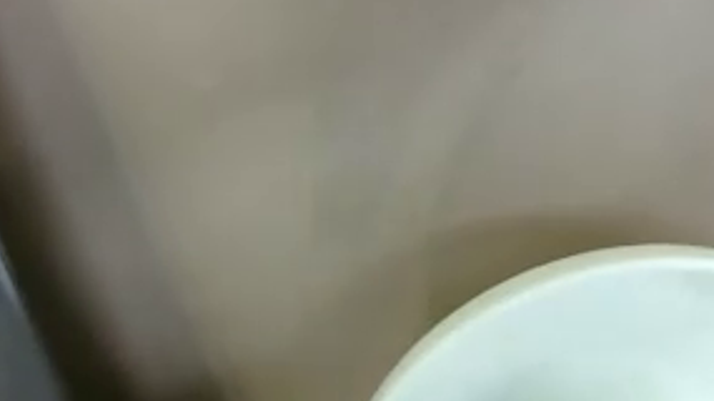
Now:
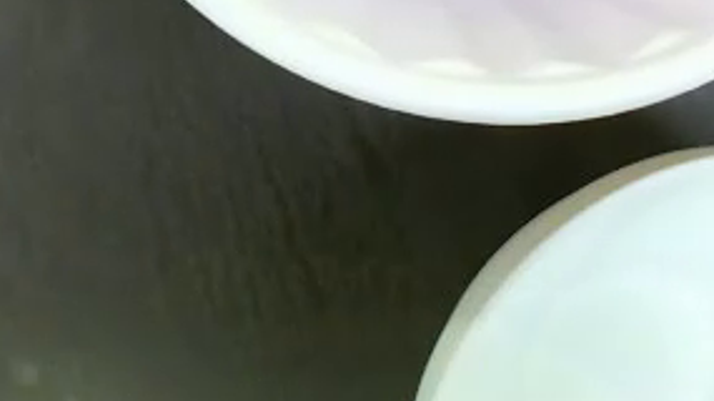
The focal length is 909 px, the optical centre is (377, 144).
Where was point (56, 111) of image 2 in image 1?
out of view
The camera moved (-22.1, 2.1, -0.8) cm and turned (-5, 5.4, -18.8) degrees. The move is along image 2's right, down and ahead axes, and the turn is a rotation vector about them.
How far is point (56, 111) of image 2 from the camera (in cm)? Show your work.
Match in image 1: out of view, so can't triangulate
Depth ≈ 20.0 cm
